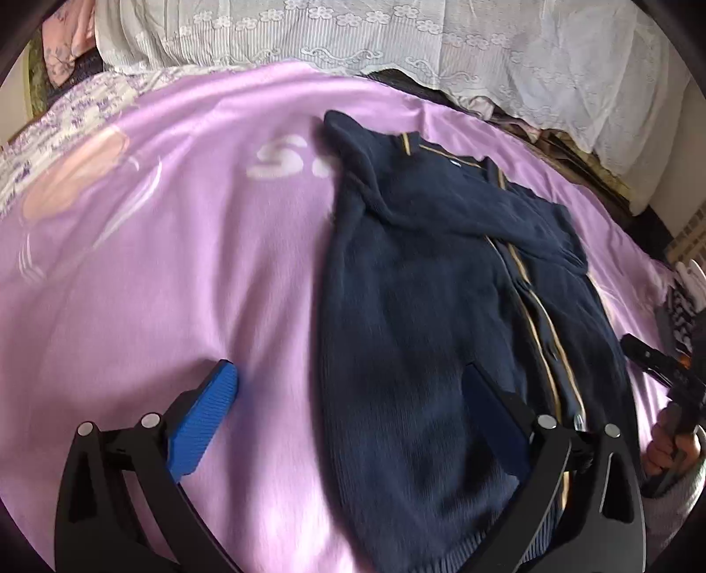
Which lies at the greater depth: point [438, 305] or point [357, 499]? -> Point [438, 305]
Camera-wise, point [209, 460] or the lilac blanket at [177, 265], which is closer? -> Point [209, 460]
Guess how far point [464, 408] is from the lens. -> About 11.9 cm
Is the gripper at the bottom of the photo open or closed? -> The gripper is open, with its two fingers spread apart.
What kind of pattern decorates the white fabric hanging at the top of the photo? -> A floral, lace-like pattern
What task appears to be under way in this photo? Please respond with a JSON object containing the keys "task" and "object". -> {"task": "folding or arranging clothing", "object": "dark navy garment"}
